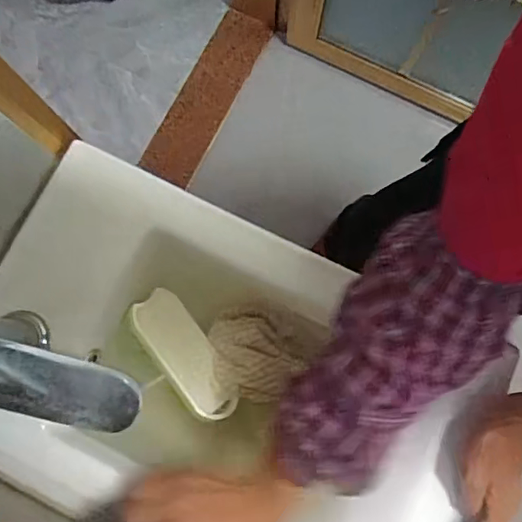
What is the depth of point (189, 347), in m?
0.535
